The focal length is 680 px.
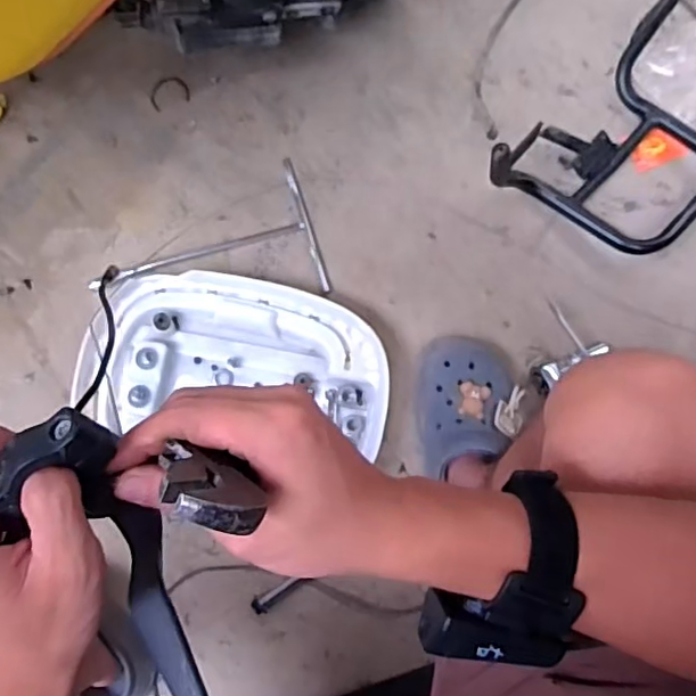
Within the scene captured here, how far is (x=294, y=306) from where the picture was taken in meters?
0.811

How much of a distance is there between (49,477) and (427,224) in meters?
0.678

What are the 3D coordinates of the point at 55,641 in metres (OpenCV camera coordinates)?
(-0.119, 0.119, 0.257)

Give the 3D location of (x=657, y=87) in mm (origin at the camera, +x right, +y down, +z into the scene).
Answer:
(374, -312, 903)

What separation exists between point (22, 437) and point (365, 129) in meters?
0.720

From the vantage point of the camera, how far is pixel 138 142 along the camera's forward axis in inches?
34.50

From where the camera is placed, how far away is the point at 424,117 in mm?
893

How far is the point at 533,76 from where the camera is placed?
2.978 ft

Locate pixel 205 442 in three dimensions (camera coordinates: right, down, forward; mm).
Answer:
(-59, 39, 274)

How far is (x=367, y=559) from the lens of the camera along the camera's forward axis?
0.292 metres

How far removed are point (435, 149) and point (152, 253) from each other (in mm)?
372

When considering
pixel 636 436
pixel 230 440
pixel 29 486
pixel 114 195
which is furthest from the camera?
pixel 114 195

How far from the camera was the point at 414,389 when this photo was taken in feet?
2.665

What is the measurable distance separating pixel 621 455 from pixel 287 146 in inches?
25.78

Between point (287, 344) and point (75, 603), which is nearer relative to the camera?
point (75, 603)

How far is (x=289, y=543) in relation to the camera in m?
0.279

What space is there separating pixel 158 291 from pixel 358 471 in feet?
1.916

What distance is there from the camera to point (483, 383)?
30.33 inches

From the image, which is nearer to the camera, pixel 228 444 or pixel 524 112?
pixel 228 444

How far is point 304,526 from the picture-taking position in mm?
277

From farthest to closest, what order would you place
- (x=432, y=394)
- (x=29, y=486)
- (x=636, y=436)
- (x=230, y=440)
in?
(x=432, y=394)
(x=636, y=436)
(x=230, y=440)
(x=29, y=486)

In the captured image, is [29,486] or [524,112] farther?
[524,112]

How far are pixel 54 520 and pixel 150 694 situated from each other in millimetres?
575
